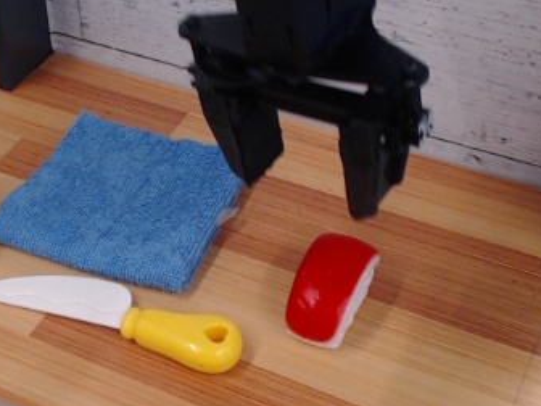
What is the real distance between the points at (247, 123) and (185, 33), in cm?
4.3
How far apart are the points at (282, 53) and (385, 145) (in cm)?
4.8
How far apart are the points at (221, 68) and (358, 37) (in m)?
0.056
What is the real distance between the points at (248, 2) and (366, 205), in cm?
8.7
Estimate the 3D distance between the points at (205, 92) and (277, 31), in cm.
5.1
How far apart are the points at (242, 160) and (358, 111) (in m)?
0.068
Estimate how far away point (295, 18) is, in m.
0.324
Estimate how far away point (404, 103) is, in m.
0.331
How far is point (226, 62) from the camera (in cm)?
37.2
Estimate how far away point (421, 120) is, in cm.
33.5
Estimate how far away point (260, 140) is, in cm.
40.1
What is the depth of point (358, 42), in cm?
34.3
